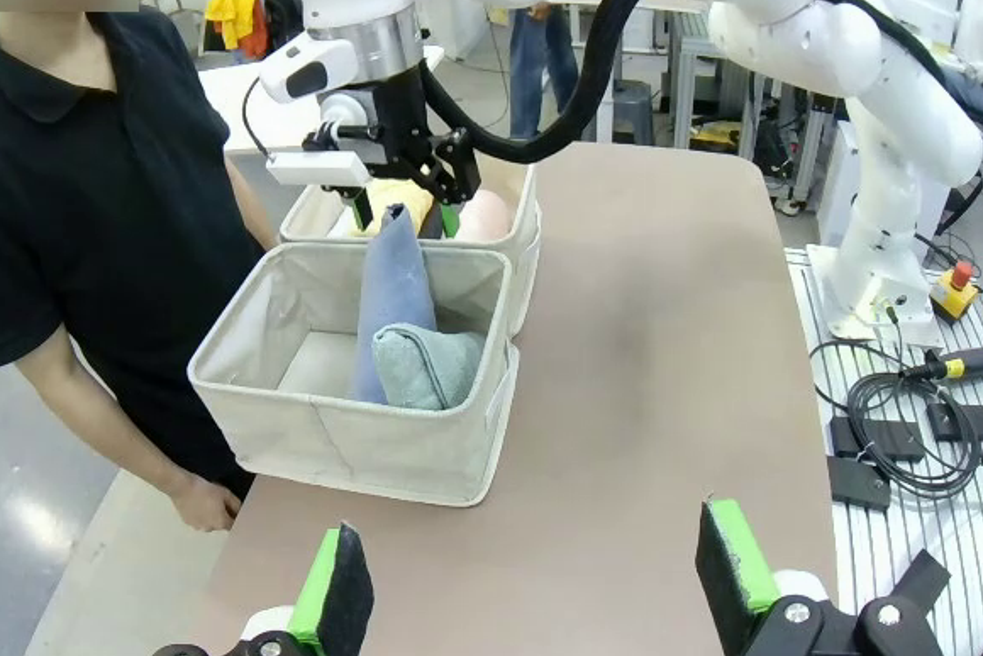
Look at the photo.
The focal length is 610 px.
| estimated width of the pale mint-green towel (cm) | 6.6 |
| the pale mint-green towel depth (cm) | 48.7 |
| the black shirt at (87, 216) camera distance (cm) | 53.9 |
